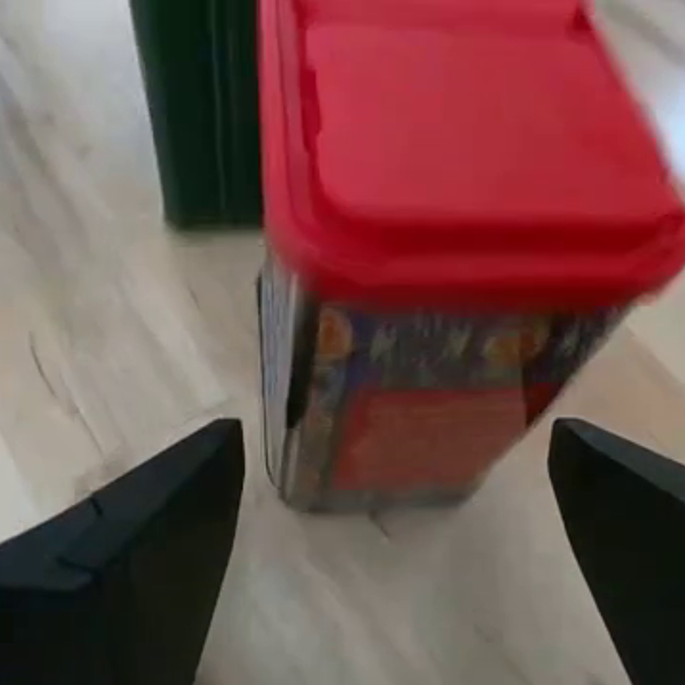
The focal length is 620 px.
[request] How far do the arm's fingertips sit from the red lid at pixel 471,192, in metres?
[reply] 0.058
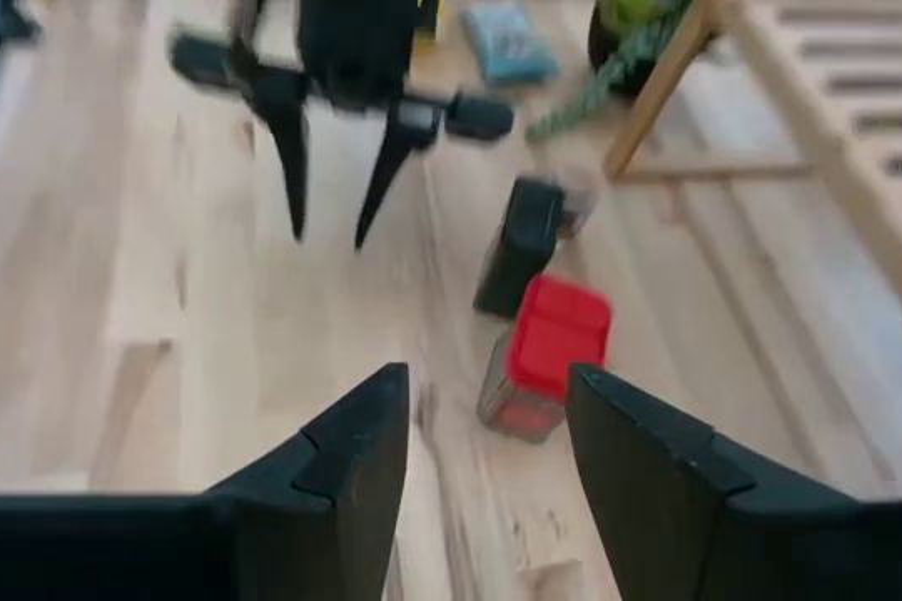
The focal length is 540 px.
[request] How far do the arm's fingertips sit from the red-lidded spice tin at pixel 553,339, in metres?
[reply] 0.171
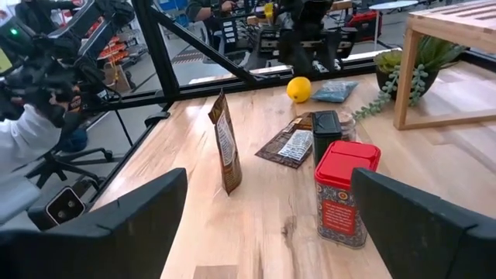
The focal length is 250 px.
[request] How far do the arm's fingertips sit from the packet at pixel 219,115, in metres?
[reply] 0.194
